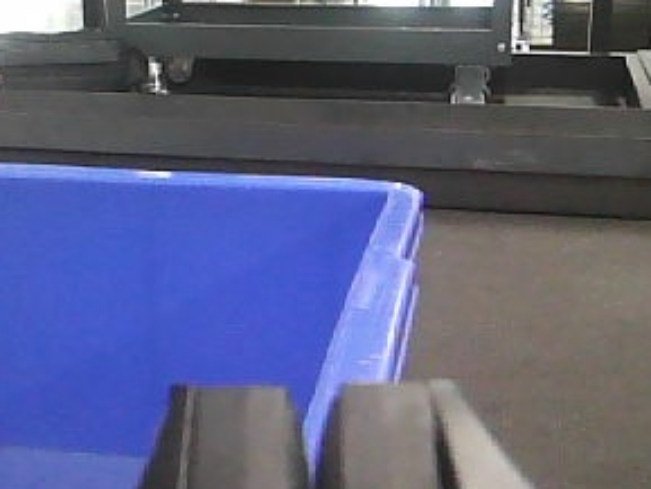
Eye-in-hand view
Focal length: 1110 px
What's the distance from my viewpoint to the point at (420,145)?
about 1080 mm
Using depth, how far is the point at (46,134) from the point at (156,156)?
about 120 mm
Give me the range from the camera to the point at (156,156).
about 1138 mm
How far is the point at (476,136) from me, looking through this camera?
about 1069 mm
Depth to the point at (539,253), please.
about 986 mm
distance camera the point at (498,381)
about 763 mm
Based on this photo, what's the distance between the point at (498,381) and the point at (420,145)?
about 369 mm
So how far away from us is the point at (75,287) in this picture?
about 632 mm
